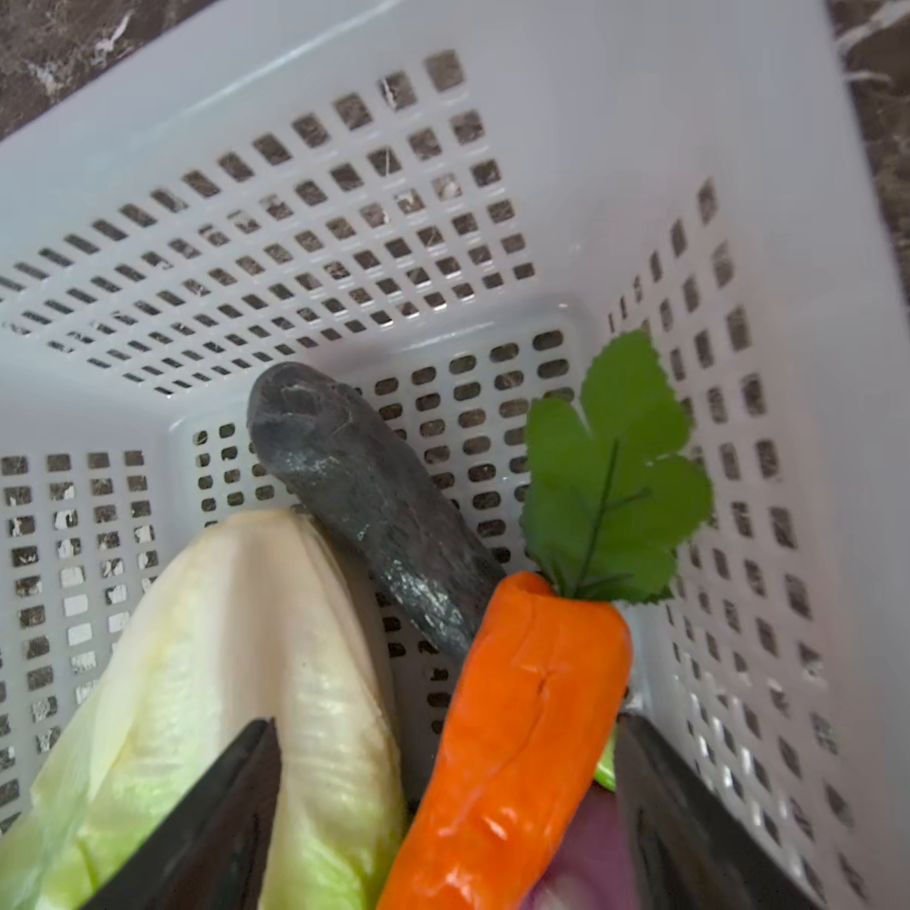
Question: Should you shift left or right to be lined up with the carrot?
Answer: right

Question: how far do I still have to push forward to be even with the carrot
Give it in millimeters. Roughly is fine. Number only.
Answer: 20

